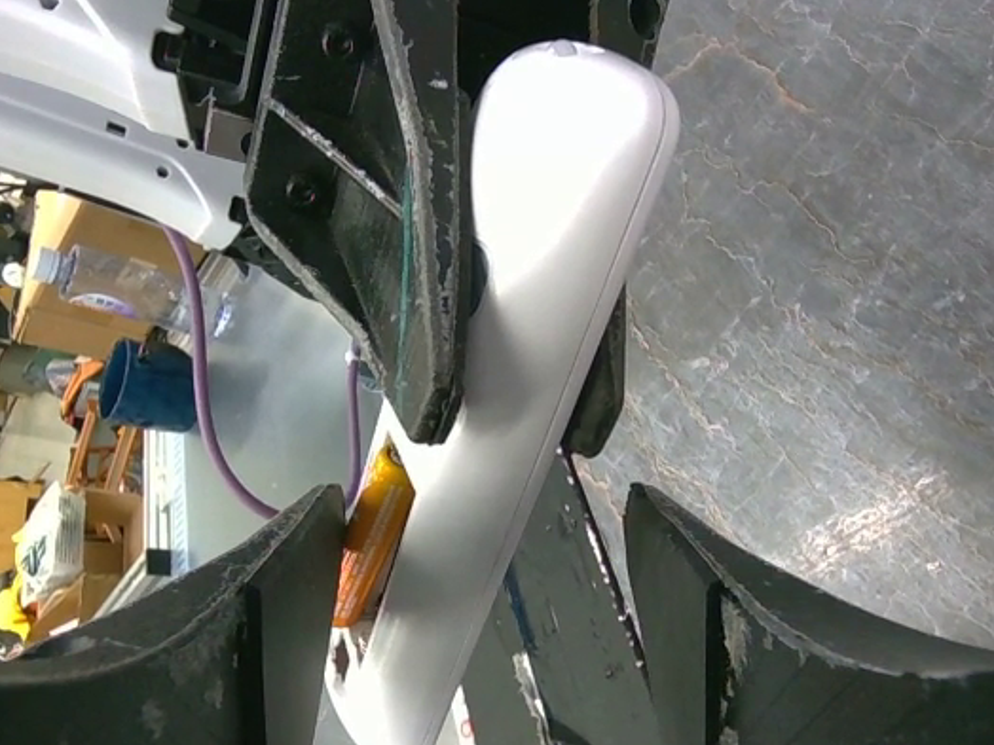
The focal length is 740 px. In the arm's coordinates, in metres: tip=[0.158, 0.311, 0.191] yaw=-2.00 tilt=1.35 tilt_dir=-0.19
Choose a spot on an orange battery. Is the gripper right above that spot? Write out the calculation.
Orange battery: pixel (386, 501)
Spot straight below the gripper: (482, 497)
Gap right in the image ≈ -0.005 m
Gap up in the image ≈ -0.002 m
Image right, in the arm's axes = (cos(yaw), sin(yaw)) = (cos(-2.00), sin(-2.00)) = (-0.416, -0.909)
Image up, in the arm's axes = (-sin(yaw), cos(yaw)) = (0.909, -0.416)
Move = gap right × image right + gap up × image up = -0.005 × (-0.416, -0.909) + (-0.002) × (0.909, -0.416) = (0.000, 0.005) m
New position = tip + move = (0.158, 0.311) + (0.000, 0.005) = (0.158, 0.316) m
Length of the move = √(0.000² + 0.005²) = 0.005 m
Lined up (within 0.02 m)? 0.005 < 0.02, so yes
